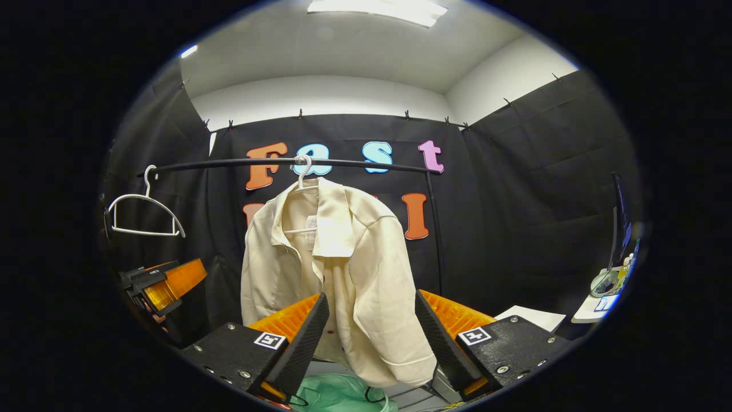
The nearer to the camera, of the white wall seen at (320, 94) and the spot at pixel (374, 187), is the spot at pixel (374, 187).
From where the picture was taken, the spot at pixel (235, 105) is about 1141mm away.
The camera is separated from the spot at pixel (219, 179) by 919mm.
